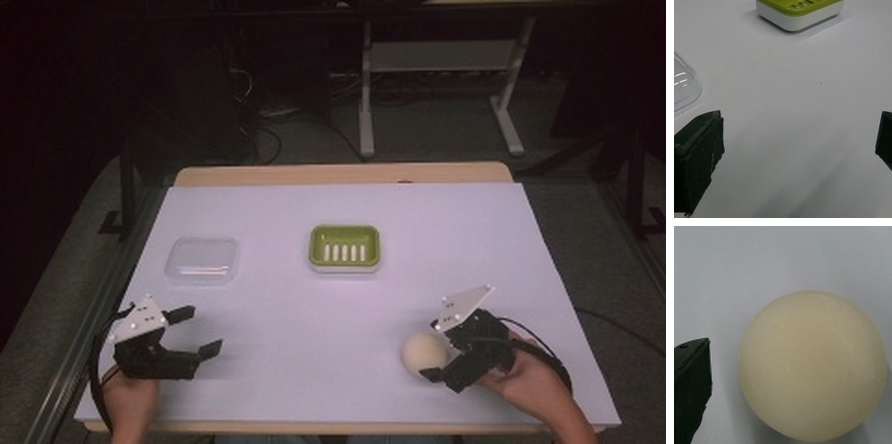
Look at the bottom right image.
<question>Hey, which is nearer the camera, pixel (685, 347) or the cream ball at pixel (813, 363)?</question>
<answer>pixel (685, 347)</answer>
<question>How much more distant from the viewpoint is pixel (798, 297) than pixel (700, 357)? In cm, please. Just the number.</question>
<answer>4.1</answer>
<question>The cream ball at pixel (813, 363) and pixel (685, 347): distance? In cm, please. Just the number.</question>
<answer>5.1</answer>
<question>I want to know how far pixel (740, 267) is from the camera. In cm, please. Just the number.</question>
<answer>16.1</answer>
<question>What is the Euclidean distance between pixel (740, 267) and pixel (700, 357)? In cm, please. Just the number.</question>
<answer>9.3</answer>
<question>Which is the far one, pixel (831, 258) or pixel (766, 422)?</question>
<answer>pixel (831, 258)</answer>
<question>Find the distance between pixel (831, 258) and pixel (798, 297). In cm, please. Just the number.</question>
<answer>5.4</answer>
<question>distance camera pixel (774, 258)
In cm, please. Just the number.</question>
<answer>16.2</answer>
